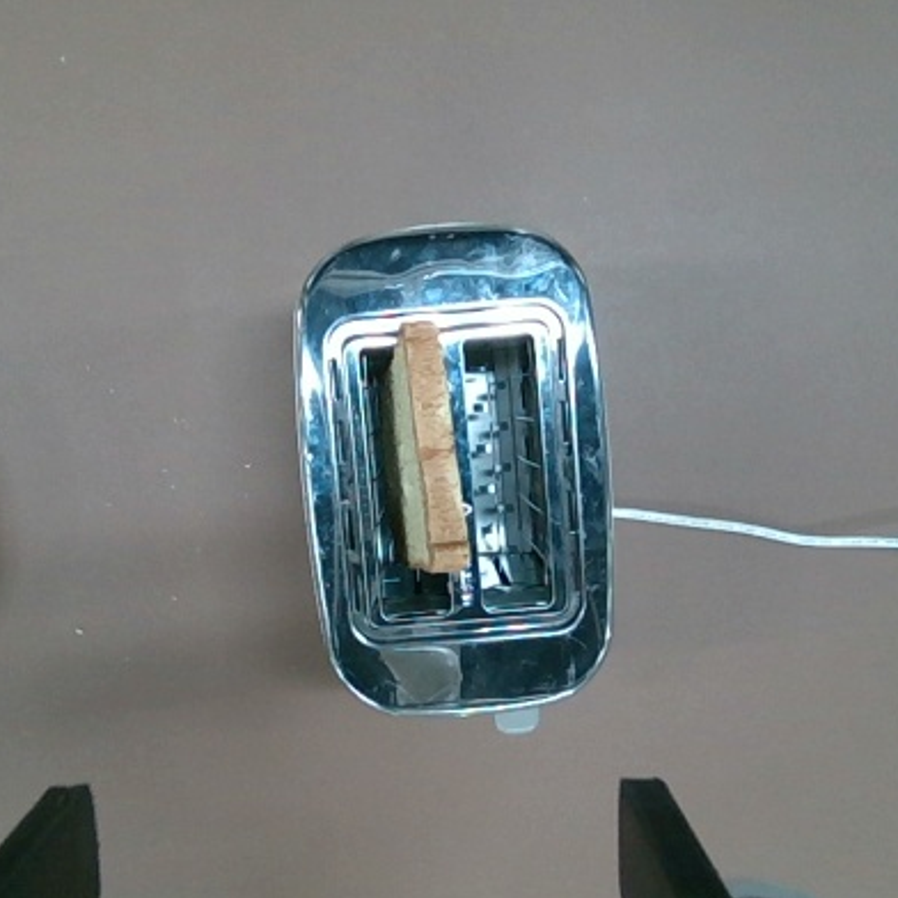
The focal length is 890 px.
Which sits further from the lens, the toaster or the toast? toaster
Tell me if the toaster is wider than 400 mm. no
How long is the toaster from one end to the other? Report lengths in mm. 250
